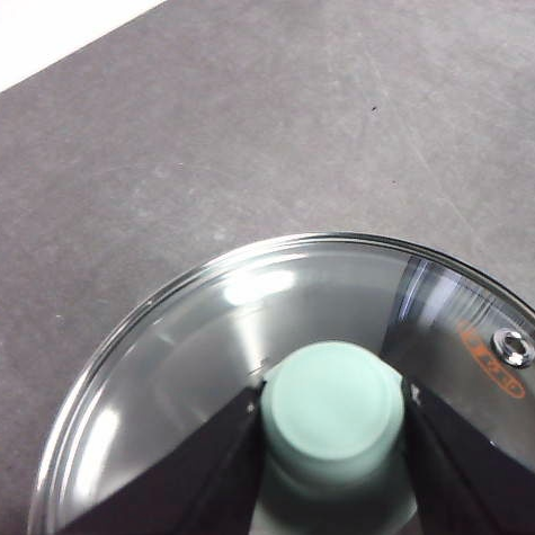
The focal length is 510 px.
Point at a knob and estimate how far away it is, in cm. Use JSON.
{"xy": [332, 406], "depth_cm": 10.6}
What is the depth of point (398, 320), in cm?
17.8
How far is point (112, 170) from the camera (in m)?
0.407
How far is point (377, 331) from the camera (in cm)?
17.9
